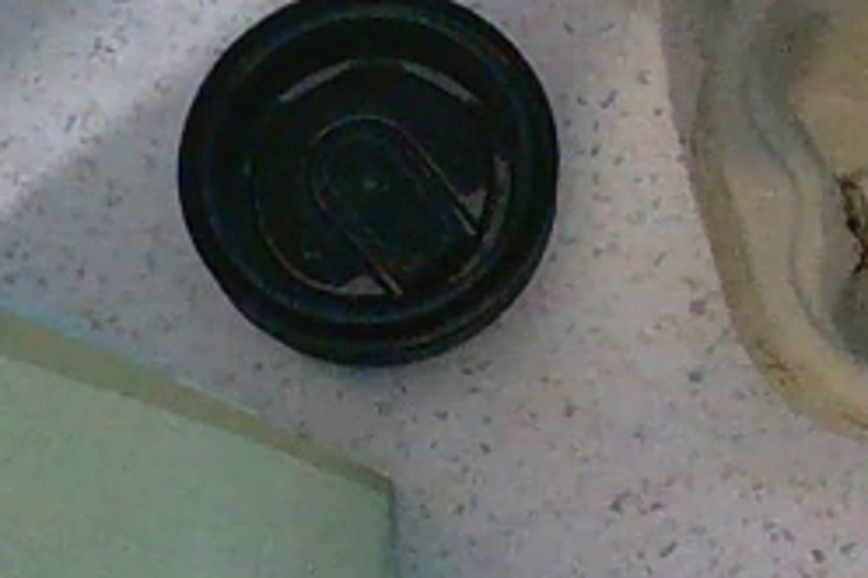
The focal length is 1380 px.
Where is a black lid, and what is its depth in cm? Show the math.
Pixel: (372, 134)
Edges: (180, 175), (554, 175)
Span in the image = 554 - 180 = 374 px
Physical span ≈ 8.8 cm
Distance from the camera = focal length * physical span / span in the image = 1380 * 8.8 / 374 = 32.5 cm
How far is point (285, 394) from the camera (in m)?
0.359
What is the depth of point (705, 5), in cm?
35.7
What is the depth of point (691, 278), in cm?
34.4
